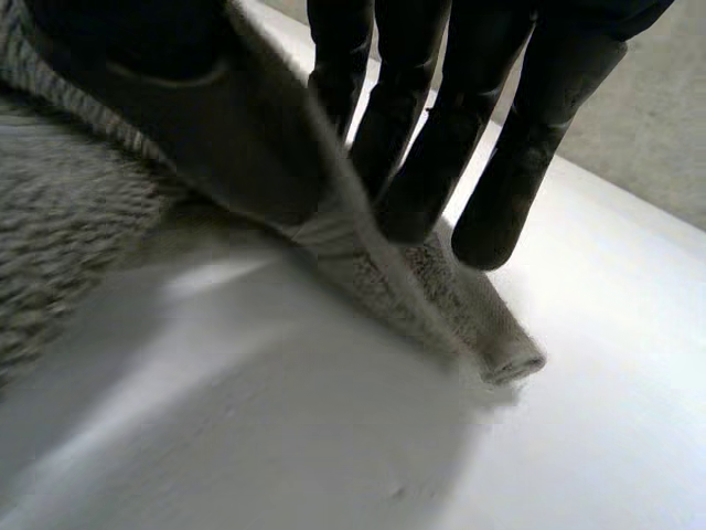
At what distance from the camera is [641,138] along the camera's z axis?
49.9 cm

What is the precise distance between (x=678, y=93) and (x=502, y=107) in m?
0.189

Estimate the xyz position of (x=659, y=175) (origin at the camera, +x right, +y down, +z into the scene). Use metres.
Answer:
(0.360, -0.100, 0.499)

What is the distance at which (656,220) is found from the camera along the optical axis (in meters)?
0.461

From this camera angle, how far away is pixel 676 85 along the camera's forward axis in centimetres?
46.8

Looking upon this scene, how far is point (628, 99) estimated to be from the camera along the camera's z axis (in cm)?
49.5

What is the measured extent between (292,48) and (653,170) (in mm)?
456

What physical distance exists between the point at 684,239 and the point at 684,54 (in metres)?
0.198

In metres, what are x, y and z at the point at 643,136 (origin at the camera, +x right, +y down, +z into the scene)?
(0.340, -0.144, 0.497)

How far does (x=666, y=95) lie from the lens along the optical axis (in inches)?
18.70

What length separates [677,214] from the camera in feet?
1.639

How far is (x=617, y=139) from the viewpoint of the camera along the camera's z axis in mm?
512

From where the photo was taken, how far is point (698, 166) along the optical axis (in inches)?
18.78

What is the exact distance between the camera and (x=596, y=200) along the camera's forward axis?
1.445 feet

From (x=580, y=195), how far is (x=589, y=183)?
67 millimetres

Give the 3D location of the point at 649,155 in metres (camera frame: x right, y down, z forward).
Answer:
(0.348, -0.123, 0.499)
